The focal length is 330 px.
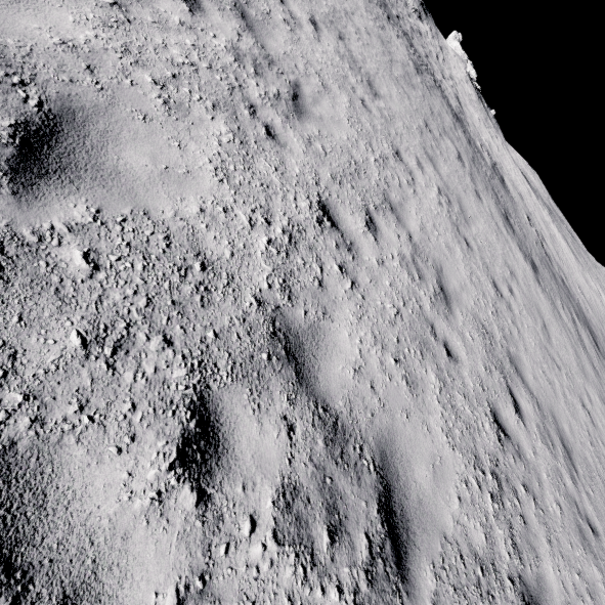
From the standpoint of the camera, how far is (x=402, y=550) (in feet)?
9.41

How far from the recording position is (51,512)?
61.6 inches

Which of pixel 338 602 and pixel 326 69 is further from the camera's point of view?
pixel 326 69

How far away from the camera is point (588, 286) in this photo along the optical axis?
2300 cm

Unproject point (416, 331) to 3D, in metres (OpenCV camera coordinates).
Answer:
(1.61, 0.40, 4.68)

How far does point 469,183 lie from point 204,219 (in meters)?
10.7

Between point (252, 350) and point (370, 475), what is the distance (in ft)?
5.17

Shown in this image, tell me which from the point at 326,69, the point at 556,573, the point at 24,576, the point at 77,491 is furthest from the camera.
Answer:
the point at 326,69

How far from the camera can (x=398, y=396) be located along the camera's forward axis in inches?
149

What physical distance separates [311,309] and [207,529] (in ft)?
6.81

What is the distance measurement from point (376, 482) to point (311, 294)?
1899mm

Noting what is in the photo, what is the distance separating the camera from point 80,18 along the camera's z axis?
3.11 meters

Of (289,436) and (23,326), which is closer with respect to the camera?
(23,326)

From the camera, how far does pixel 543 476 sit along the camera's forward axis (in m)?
5.30

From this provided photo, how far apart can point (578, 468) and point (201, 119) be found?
9.01 m

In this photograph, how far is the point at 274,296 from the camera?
321cm

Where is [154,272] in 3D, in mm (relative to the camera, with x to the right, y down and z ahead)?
(-1133, -231, 2486)

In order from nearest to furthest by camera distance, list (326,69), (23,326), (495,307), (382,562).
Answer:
(23,326), (382,562), (326,69), (495,307)

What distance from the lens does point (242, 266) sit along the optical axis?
3104 millimetres

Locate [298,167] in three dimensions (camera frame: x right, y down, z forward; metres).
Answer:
(-0.06, -1.89, 4.51)

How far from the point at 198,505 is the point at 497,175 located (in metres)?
18.9

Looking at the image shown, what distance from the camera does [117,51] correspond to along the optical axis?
10.7 ft

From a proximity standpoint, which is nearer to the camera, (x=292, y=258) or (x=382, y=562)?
(x=382, y=562)
